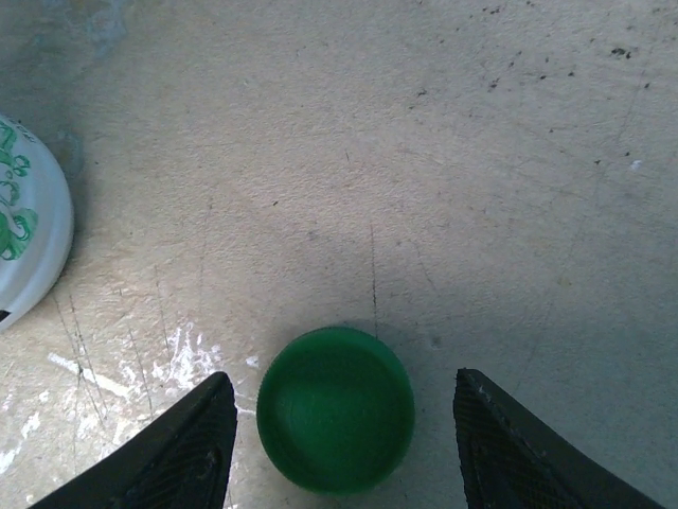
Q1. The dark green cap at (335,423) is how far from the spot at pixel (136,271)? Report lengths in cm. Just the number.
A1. 7.0

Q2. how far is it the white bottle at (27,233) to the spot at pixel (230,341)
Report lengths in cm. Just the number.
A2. 5.7

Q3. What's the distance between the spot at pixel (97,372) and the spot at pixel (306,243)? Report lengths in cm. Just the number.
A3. 6.9

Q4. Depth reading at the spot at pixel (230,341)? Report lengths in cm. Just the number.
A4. 11.5

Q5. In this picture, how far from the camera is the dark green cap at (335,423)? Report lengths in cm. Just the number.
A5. 10.0

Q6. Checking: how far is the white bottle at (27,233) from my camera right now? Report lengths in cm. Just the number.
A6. 10.1

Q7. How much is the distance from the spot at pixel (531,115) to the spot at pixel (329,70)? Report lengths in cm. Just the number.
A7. 6.0

